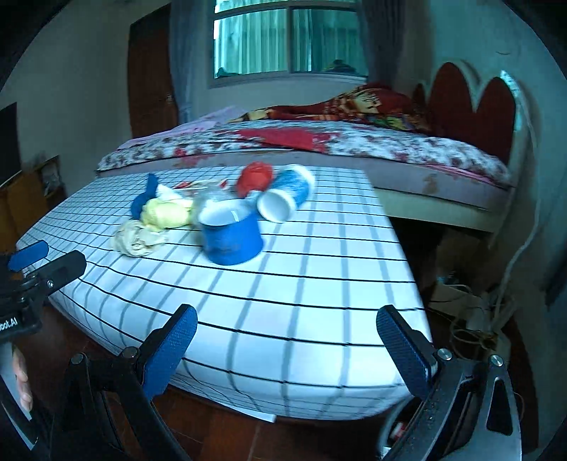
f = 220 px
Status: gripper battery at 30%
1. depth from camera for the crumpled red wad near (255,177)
366 millimeters
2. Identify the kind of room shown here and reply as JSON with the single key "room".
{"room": "bedroom"}
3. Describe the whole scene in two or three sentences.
A table with a checked covering stands in a bedroom, holding a small group of crumpled wads and blue-and-white cup-like items. Behind it is a bed with patterned bedding, below a window with curtains. Black gripper fingers with blue pads reach in from the bottom of the view.
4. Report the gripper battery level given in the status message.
The gripper battery is at 30%.
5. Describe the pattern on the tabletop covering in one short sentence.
It has a grid of dark and bluish lines on a white background.
